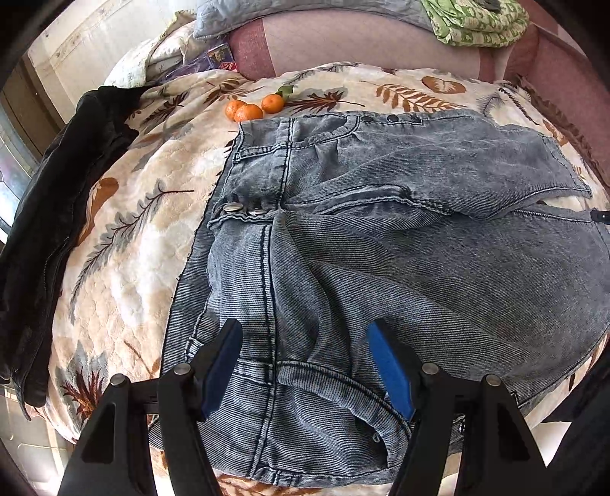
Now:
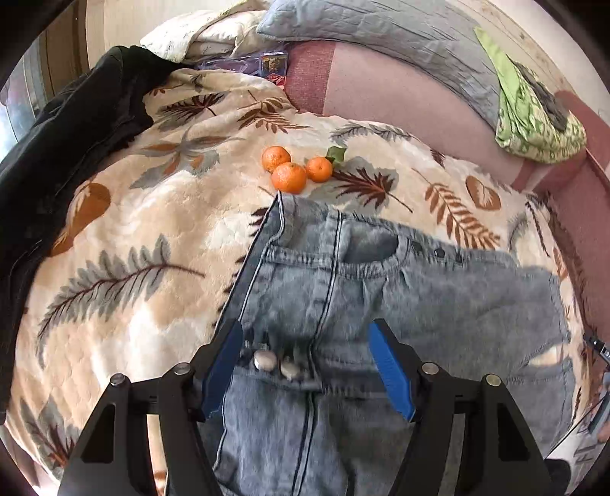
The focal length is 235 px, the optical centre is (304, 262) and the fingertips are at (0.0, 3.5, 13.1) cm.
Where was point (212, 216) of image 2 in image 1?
[194, 158]
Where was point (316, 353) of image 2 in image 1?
[285, 203]
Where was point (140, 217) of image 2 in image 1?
[141, 179]
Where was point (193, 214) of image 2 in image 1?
[180, 160]
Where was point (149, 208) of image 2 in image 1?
[146, 170]
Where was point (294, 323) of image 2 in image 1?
[259, 185]
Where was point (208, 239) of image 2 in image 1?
[193, 170]
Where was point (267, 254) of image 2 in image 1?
[235, 158]
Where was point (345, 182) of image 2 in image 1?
[298, 106]
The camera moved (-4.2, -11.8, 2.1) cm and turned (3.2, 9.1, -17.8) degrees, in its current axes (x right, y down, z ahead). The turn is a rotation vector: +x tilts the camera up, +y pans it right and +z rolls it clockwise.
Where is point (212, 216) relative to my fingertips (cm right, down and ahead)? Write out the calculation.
In image 1: (194, 158)
Lens distortion: too large to triangulate
Depth by eye ≈ 22.3 cm
Right of the camera ≈ -9.4 cm
Down from the camera ≈ -4.6 cm
Offset = (right, down, depth) - fingertips = (-9.4, -4.6, 22.3) - (0.0, 3.5, 13.1) = (-9.4, -8.1, 9.2) cm
Between the fingers? no
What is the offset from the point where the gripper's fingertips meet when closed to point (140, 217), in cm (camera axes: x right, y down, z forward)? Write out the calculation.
In image 1: (141, 179)
Lens distortion: too large to triangulate
Depth by eye ≈ 19.4 cm
Right of the camera ≈ -16.7 cm
Down from the camera ≈ -4.6 cm
Offset = (right, down, depth) - fingertips = (-16.7, -4.6, 19.4) - (0.0, 3.5, 13.1) = (-16.7, -8.1, 6.3) cm
Between the fingers? no
